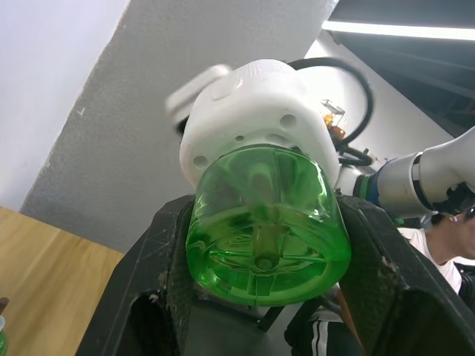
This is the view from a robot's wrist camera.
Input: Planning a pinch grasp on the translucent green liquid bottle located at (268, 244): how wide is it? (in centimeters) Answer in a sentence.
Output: The estimated width of the translucent green liquid bottle located at (268, 244) is 4 centimeters.
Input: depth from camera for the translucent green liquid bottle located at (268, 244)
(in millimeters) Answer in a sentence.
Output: The camera is separated from the translucent green liquid bottle located at (268, 244) by 73 millimeters.
